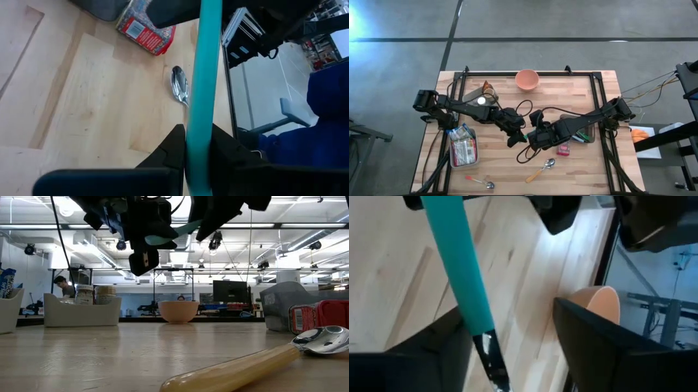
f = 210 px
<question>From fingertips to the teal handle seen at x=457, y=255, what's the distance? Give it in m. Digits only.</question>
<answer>0.049</answer>
